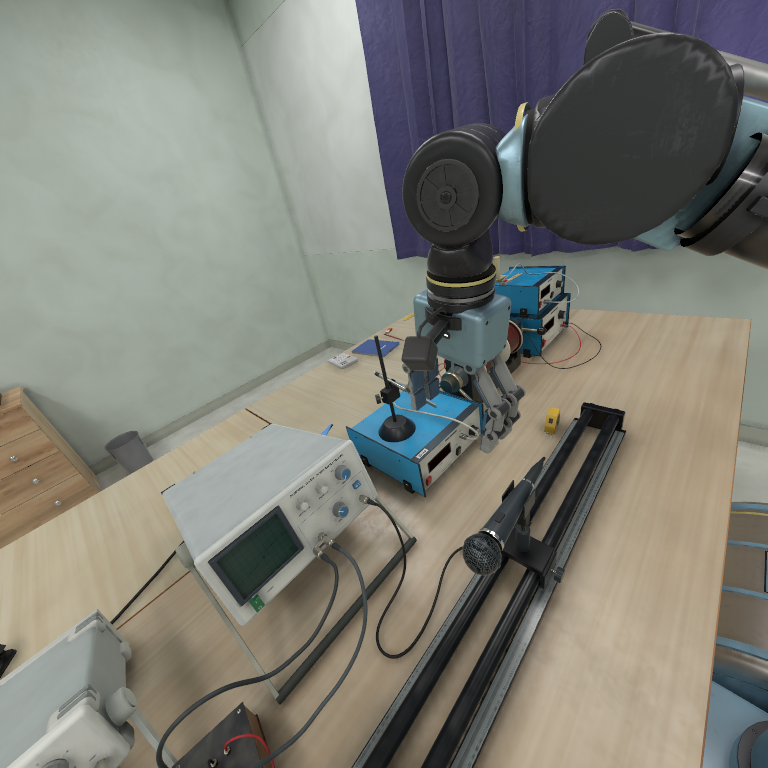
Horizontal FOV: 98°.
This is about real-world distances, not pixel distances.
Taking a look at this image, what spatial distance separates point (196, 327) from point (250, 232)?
3.503ft

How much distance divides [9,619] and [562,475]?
4.445ft

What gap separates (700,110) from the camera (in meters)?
0.16

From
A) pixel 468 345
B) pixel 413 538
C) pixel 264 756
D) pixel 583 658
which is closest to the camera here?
pixel 468 345

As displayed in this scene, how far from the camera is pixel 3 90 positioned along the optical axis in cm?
204.1

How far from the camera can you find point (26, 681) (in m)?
0.53

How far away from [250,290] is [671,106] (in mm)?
3639

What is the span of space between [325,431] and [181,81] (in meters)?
3.33

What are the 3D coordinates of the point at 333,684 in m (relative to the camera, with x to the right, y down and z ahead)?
(-0.084, 0.498, 0.550)

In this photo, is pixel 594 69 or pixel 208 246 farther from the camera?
pixel 208 246

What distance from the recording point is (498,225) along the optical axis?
209.0cm

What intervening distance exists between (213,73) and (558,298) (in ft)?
11.16

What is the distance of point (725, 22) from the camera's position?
1204 millimetres

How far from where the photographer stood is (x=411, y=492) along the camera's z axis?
2.806 ft

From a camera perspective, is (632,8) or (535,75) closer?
(632,8)

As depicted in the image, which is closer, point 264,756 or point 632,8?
point 264,756

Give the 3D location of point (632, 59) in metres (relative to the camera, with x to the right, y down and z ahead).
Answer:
(0.121, -0.158, 0.162)

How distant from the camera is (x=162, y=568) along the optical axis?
0.81m

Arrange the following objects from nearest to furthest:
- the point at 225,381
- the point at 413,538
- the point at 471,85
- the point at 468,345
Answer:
the point at 468,345 → the point at 413,538 → the point at 471,85 → the point at 225,381

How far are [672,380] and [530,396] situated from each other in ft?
1.38

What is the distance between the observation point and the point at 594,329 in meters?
1.43

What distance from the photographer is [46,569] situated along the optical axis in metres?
0.88

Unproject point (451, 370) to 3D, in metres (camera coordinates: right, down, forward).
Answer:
(0.206, -0.041, 1.015)
